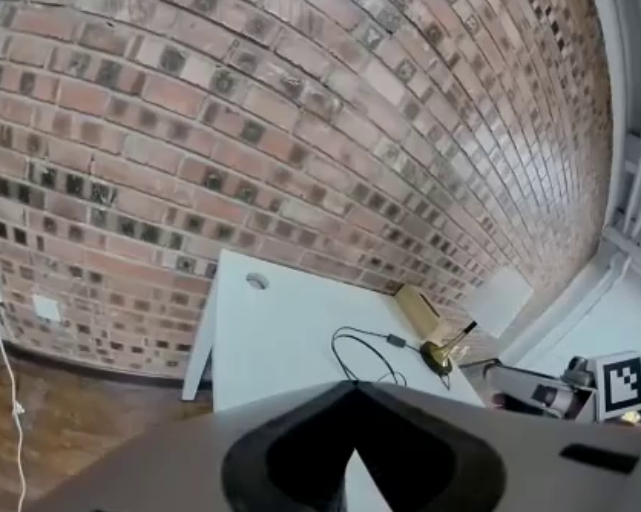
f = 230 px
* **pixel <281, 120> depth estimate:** 0.450 meters.
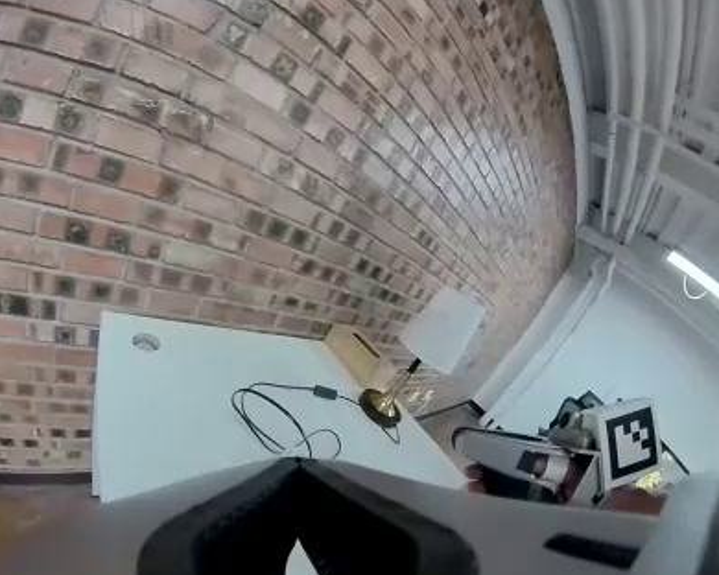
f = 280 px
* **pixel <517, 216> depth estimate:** 1.471 meters.
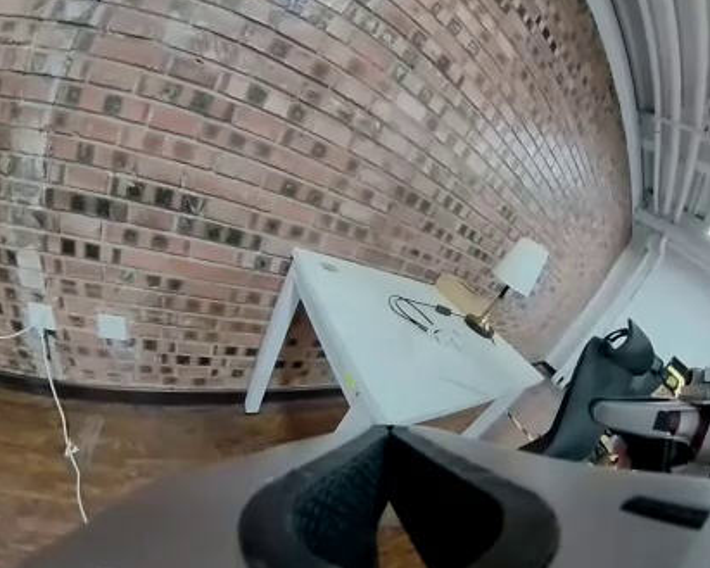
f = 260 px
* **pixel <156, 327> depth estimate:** 0.726 meters.
